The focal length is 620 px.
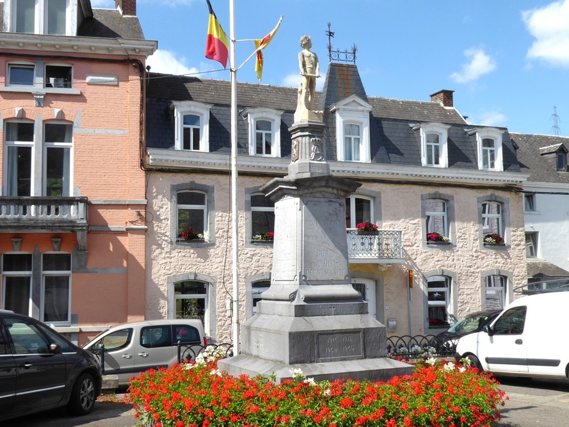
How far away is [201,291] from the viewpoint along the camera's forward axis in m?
19.5

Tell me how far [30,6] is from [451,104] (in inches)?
675

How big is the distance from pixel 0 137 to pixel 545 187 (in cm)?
2185

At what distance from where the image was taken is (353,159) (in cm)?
2171

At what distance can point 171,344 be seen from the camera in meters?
14.3

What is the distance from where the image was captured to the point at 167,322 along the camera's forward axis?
1452 centimetres

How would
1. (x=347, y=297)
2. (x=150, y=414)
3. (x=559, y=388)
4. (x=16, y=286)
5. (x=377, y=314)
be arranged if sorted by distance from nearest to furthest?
(x=150, y=414)
(x=347, y=297)
(x=559, y=388)
(x=16, y=286)
(x=377, y=314)

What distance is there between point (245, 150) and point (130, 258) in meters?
5.09

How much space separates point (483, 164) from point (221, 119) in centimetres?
1015

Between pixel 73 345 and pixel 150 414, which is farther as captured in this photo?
pixel 73 345

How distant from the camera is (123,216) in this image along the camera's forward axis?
18.5 metres

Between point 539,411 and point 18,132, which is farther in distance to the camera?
point 18,132

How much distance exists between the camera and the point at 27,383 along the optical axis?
849 cm

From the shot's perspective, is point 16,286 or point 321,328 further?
point 16,286

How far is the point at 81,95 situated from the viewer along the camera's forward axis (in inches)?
732

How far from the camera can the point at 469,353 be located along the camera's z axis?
45.1 ft

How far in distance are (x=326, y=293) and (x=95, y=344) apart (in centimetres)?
742

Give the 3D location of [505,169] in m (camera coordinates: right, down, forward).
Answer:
(8.40, -1.65, 23.52)

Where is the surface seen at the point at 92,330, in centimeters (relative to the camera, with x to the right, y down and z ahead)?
(-552, 336, 1777)

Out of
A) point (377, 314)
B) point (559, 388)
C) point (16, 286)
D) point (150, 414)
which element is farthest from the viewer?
point (377, 314)

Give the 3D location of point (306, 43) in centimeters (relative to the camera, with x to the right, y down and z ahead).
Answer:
(34, -259, 942)

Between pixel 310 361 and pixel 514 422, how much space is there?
9.79ft

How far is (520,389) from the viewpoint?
12.3m
